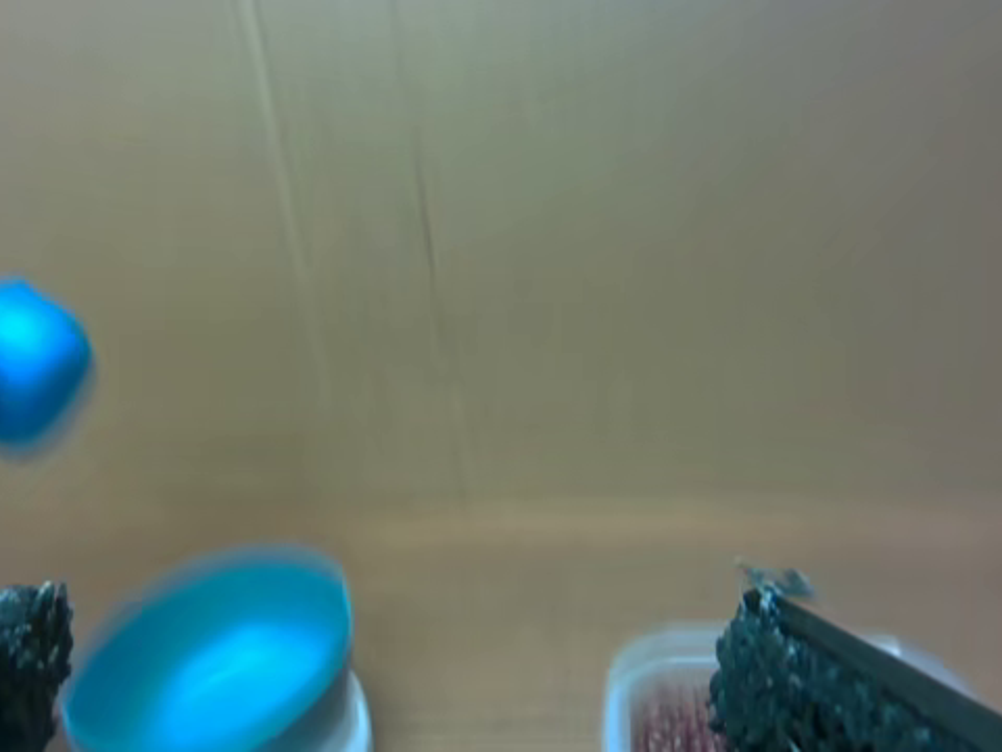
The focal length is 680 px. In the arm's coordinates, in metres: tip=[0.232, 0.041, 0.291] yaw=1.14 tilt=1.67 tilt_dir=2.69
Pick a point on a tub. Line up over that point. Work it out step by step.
Tub: at (679, 700)
Spot straight below the gripper: below the image
Offset right in the image ≈ 0.109 m
Offset up in the image ≈ 0.215 m
Image right, in the arm's axes = (cos(yaw), sin(yaw)) = (cos(1.14), sin(1.14)) = (0.418, 0.909)
Image up, in the arm's axes = (-sin(yaw), cos(yaw)) = (-0.909, 0.418)
Move = offset right × image right + offset up × image up = 0.109 × (0.418, 0.909) + 0.215 × (-0.909, 0.418) = (-0.150, 0.189) m
New position = tip + move = (0.232, 0.041) + (-0.150, 0.189) = (0.082, 0.230) m
Distance to move = √((-0.150)² + 0.189²) = 0.241 m
Lined up already (within 0.02 m)? 0.241 ≥ 0.02, so no
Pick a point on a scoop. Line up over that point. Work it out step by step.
Scoop: at (13, 366)
Spot straight below the gripper: below the image
Offset right in the image ≈ -0.203 m
Offset up in the image ≈ 0.245 m
Image right, in the arm's axes = (cos(yaw), sin(yaw)) = (cos(1.14), sin(1.14)) = (0.418, 0.909)
Image up, in the arm's axes = (-sin(yaw), cos(yaw)) = (-0.909, 0.418)
Move = offset right × image right + offset up × image up = -0.203 × (0.418, 0.909) + 0.245 × (-0.909, 0.418) = (-0.308, -0.082) m
New position = tip + move = (0.232, 0.041) + (-0.308, -0.082) = (-0.076, -0.041) m
Distance to move = √((-0.308)² + (-0.082)²) = 0.319 m
Lined up already (within 0.02 m)? 0.319 ≥ 0.02, so no
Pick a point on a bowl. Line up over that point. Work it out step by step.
Bowl: at (209, 659)
Spot straight below the gripper: below the image
Offset right in the image ≈ -0.180 m
Offset up in the image ≈ 0.299 m
Image right, in the arm's axes = (cos(yaw), sin(yaw)) = (cos(1.14), sin(1.14)) = (0.418, 0.909)
Image up, in the arm's axes = (-sin(yaw), cos(yaw)) = (-0.909, 0.418)
Move = offset right × image right + offset up × image up = -0.180 × (0.418, 0.909) + 0.299 × (-0.909, 0.418) = (-0.347, -0.039) m
New position = tip + move = (0.232, 0.041) + (-0.347, -0.039) = (-0.115, 0.002) m
Distance to move = √((-0.347)² + (-0.039)²) = 0.349 m
Lined up already (within 0.02 m)? 0.349 ≥ 0.02, so no
